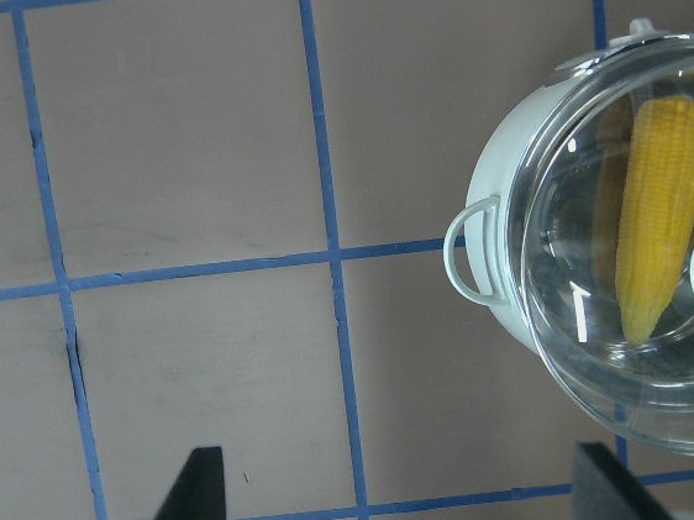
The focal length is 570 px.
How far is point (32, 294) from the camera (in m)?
0.503
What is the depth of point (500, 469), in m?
0.519
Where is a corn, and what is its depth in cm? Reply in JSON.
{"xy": [671, 136], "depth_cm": 39.3}
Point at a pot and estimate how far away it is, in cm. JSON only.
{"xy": [574, 198], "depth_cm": 44.9}
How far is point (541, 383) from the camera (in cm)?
51.0
